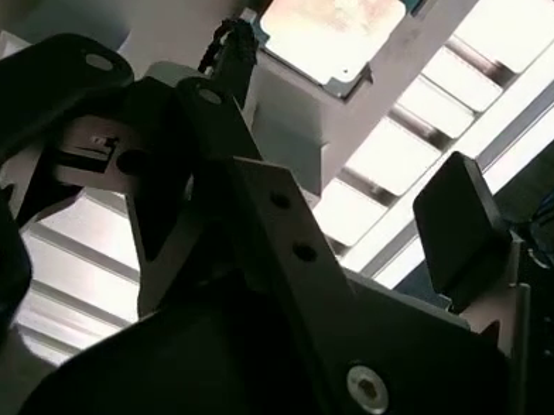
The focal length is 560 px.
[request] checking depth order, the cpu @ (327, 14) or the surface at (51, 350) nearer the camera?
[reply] the cpu @ (327, 14)
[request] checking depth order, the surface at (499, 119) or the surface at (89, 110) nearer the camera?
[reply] the surface at (89, 110)
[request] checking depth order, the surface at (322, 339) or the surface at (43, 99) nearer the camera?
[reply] the surface at (322, 339)
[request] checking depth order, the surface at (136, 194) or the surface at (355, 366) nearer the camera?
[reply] the surface at (355, 366)
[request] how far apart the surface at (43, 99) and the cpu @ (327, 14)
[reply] 0.130 m
